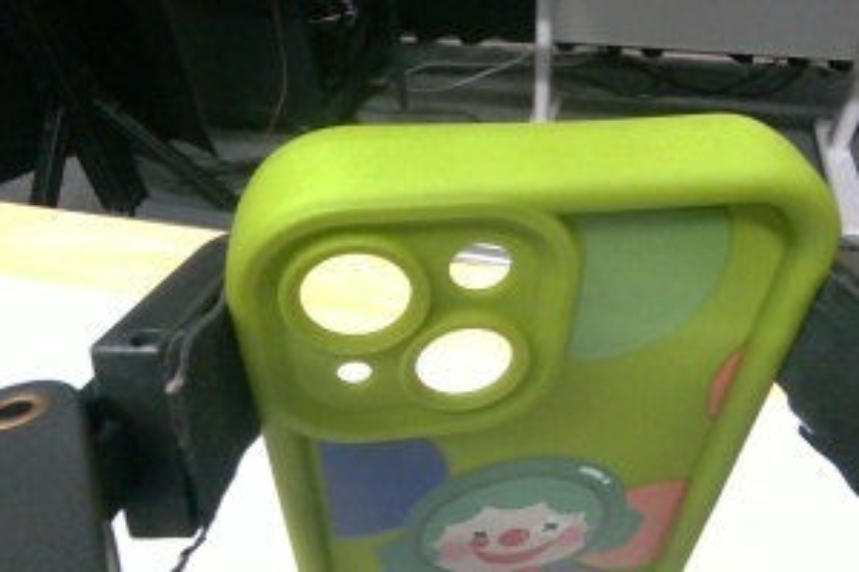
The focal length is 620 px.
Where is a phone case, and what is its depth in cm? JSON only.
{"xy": [522, 290], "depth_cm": 7.4}
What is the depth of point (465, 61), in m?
2.081
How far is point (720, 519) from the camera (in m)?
0.278
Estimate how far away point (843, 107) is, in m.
1.467
